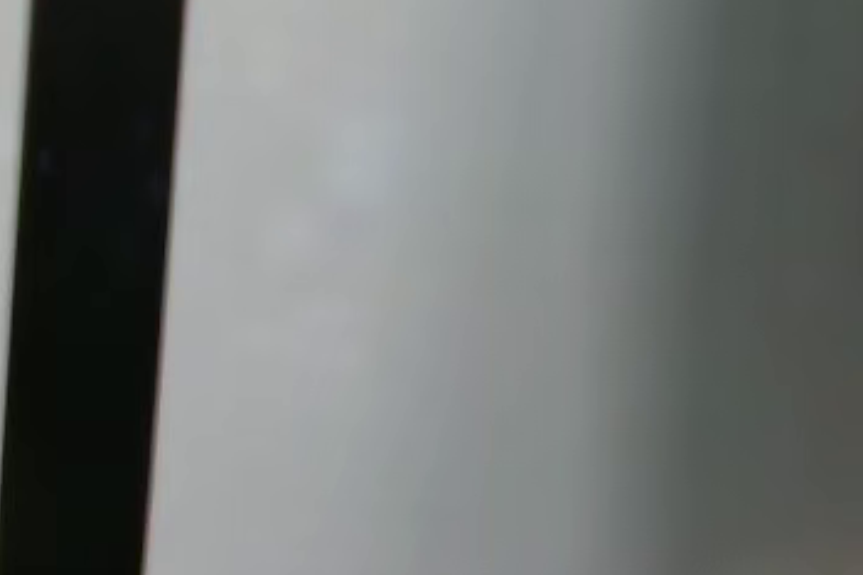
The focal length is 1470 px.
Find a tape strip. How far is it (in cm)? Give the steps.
Pixel: (79, 423)
Edge pixels: (6, 419), (154, 430)
Size in pixels = sqrt((154 - 6)^2 + (430 - 419)^2) = 148 px
Physical size ≈ 1.6 cm
Distance from the camera = focal length * physical size / size in pixels = 1470 * 1.6 / 148 = 15.9 cm
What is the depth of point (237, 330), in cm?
17.3
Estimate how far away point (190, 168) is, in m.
0.165
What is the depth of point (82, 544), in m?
0.166
